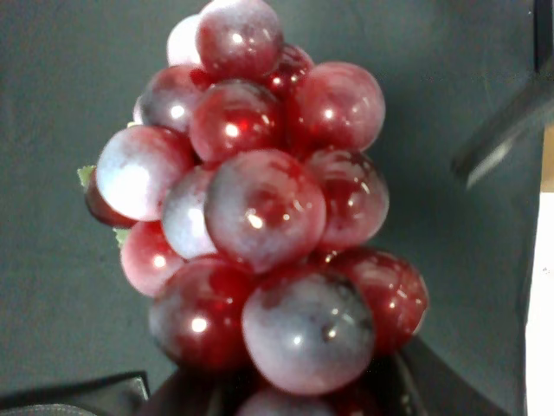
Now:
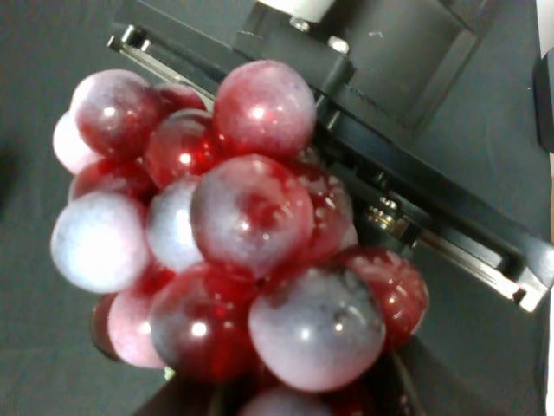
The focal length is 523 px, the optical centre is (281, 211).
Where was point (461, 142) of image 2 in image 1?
[456, 67]
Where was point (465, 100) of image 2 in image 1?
[462, 22]
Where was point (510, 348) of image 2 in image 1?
[492, 280]
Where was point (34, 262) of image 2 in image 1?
[3, 185]
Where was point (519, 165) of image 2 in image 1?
[515, 93]
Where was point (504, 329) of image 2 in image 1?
[487, 261]
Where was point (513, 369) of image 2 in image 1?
[494, 301]
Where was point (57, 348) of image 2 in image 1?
[30, 274]
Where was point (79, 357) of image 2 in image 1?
[53, 283]
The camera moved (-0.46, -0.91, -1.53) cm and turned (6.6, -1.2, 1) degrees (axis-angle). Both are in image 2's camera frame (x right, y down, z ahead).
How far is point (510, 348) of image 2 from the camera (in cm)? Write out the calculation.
In image 1: (492, 280)
Lens distortion: small
With the camera's turn undone = (492, 280) rotated by (-6.6, 1.2, -1) degrees = (511, 339)
Shift in y = 339 - 348 = -9 px, too small to triangulate
Depth: about 38.6 cm
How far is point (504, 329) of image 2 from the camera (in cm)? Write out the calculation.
In image 1: (487, 261)
Lens distortion: small
With the camera's turn undone = (487, 261) rotated by (-6.6, 1.2, -1) degrees = (505, 320)
Shift in y = 320 - 329 = -9 px, too small to triangulate
Depth: about 39.1 cm
